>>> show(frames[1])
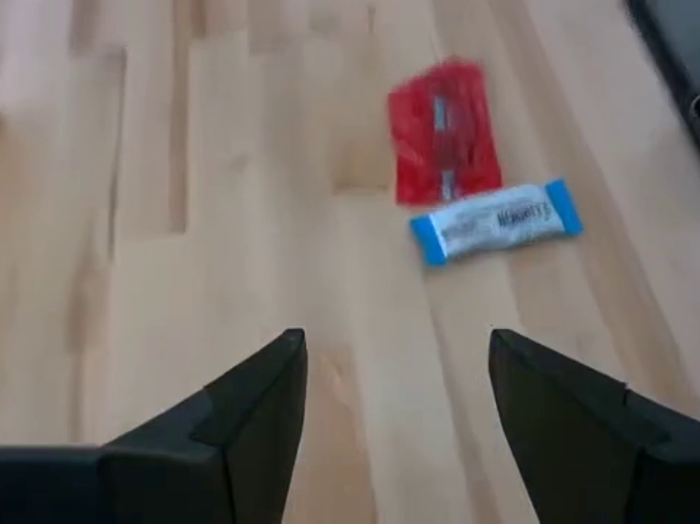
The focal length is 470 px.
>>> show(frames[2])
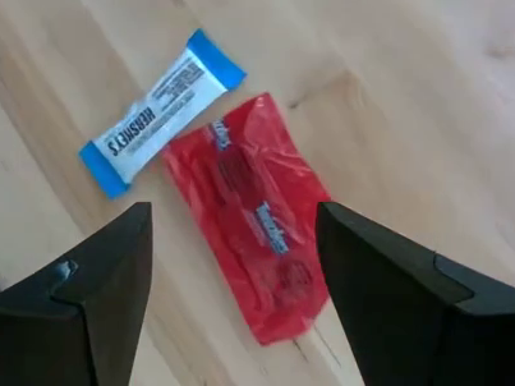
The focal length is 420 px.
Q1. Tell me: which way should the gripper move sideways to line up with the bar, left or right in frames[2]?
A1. left

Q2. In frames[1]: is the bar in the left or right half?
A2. right

